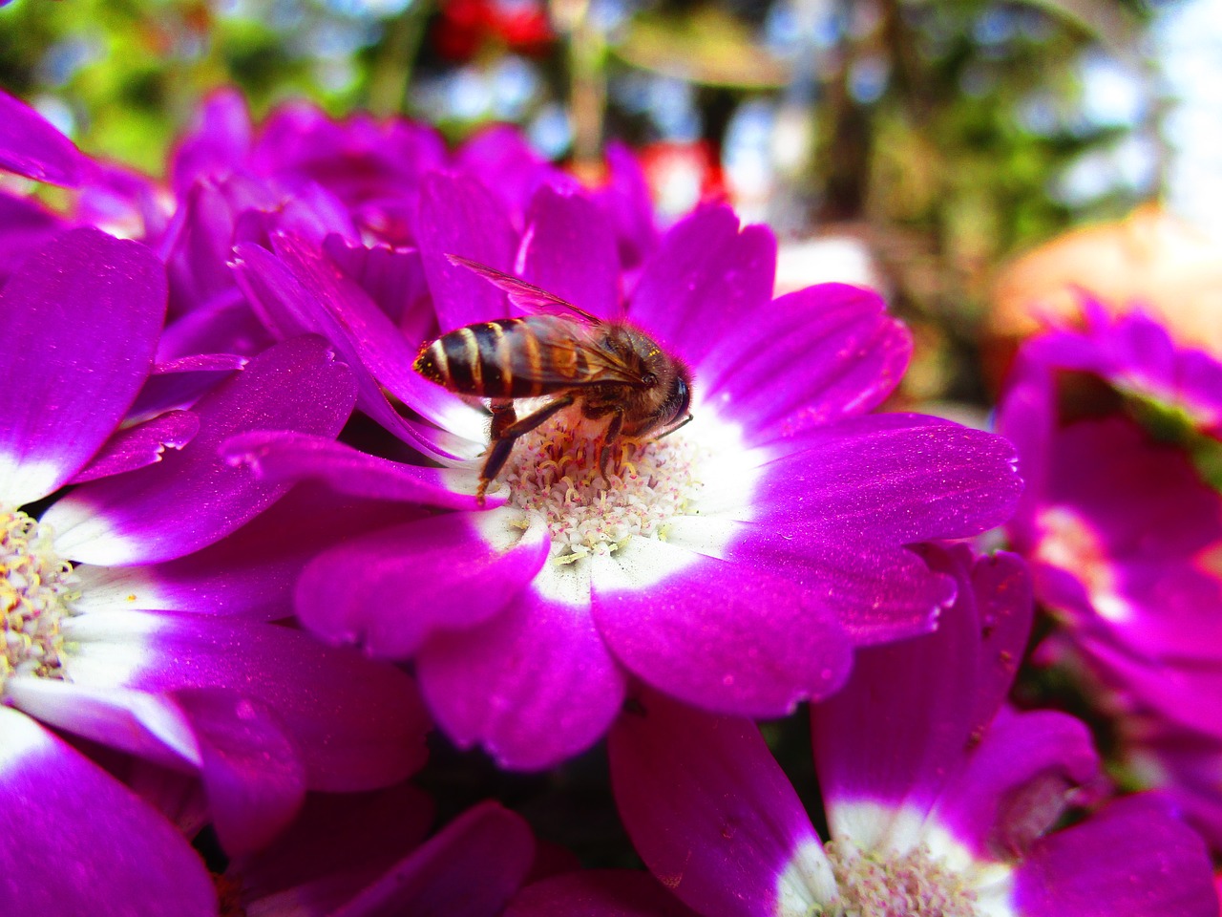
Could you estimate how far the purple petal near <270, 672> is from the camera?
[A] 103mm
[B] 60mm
[B]
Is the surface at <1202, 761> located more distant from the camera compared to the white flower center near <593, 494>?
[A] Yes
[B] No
[A]
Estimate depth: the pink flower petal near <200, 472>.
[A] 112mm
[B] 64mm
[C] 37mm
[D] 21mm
[B]
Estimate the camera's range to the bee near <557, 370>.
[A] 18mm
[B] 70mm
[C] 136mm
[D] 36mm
[B]
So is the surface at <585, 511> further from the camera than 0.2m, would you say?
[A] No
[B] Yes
[A]
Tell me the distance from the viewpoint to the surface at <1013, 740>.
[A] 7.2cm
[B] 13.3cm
[A]
